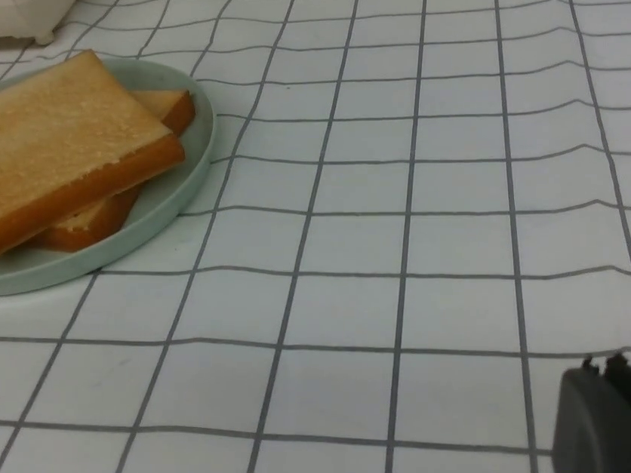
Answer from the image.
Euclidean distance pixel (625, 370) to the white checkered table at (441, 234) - 207 millimetres.
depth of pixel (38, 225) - 314 millimetres.
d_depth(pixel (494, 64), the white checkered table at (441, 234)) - 98 millimetres.
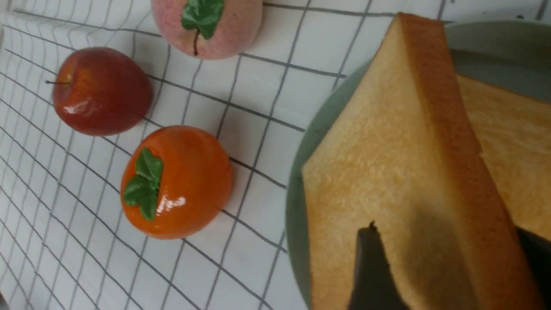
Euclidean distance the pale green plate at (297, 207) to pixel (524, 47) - 147 millimetres.
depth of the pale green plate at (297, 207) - 249 millimetres.
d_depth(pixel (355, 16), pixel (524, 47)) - 76 millimetres.
